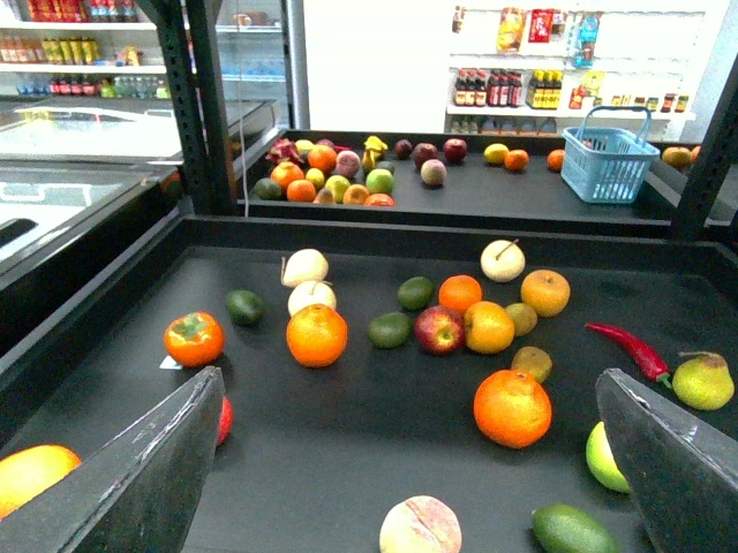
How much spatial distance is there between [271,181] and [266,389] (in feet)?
3.104

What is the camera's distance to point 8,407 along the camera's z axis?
2.017ft

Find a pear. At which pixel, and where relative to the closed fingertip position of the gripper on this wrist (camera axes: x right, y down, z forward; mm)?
[703, 381], offset (478, 123, 560)

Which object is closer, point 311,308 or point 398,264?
point 311,308

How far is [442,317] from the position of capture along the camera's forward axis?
2.518 ft

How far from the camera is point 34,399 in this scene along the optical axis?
0.656m

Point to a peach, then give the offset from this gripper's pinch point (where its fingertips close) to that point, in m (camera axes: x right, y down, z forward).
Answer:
(419, 528), offset (0.043, 0.227, 0.361)

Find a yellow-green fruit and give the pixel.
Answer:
(605,455)

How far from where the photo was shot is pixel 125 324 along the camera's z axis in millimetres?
852

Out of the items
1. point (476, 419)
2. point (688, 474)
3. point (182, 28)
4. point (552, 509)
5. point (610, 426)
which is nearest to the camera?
point (688, 474)

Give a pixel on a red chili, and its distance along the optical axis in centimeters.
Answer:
(629, 346), 79.5 centimeters

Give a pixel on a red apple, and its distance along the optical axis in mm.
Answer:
(438,331), 756 mm

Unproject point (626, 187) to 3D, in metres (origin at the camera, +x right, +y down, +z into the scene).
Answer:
(0.887, -0.327, 1.571)

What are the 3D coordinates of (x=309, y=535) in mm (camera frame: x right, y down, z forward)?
(-68, 288, 518)

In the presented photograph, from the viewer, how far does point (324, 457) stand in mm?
605

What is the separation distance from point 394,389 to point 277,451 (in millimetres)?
200

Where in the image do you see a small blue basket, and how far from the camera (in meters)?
(609, 163), 1.522 meters

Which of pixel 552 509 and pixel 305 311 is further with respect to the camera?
pixel 305 311

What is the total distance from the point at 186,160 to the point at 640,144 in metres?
1.559

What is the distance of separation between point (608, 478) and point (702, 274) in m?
0.722

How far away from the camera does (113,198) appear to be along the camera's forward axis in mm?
968

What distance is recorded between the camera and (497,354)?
2.580 feet

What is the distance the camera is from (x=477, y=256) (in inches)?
43.00
